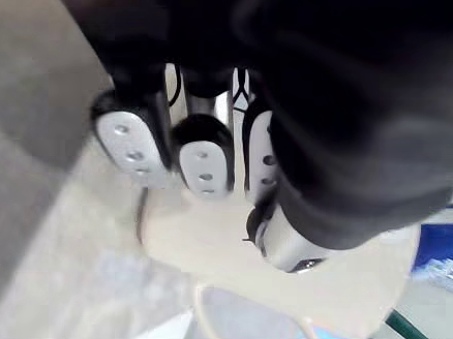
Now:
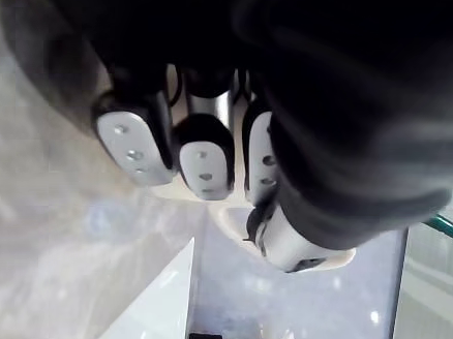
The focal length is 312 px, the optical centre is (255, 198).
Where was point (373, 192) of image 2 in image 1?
on the gripper
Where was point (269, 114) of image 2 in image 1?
on the gripper
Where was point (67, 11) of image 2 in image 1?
on the gripper
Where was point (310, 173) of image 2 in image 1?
on the gripper
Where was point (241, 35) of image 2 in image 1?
on the gripper
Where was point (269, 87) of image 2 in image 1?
on the gripper
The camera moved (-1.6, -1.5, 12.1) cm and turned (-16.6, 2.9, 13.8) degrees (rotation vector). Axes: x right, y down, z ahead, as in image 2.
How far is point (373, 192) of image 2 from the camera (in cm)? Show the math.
Same point in image 1: it moves with the camera, so can't triangulate
Depth by eye ≈ 7.6 cm
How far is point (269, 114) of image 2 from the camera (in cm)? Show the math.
Same point in image 1: it moves with the camera, so can't triangulate
Depth by eye ≈ 9.0 cm
